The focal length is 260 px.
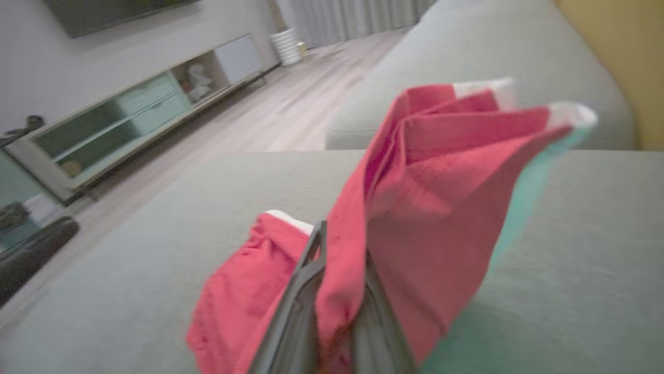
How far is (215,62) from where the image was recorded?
229.7 cm

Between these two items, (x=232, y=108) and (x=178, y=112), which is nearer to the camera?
(x=178, y=112)

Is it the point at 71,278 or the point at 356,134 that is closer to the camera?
the point at 71,278

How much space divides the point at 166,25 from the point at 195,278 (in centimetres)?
286.5

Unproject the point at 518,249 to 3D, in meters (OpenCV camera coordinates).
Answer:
(0.142, 0.032, 0.192)

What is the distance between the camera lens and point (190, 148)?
188.2 cm

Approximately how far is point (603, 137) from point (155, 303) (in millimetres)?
642

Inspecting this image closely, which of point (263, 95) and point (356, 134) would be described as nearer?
point (356, 134)

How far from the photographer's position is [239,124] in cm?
196.9

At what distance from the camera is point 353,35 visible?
3436mm

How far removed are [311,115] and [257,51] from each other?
1.510m

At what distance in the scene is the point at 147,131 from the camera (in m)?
1.860

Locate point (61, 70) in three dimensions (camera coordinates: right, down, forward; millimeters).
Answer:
(-1869, -950, 1656)

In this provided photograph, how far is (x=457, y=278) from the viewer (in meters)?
0.123

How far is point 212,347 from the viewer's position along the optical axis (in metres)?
0.177

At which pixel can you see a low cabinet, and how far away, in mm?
[130, 119], 1767 mm

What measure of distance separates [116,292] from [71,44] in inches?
95.65

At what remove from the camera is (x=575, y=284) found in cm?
16.2
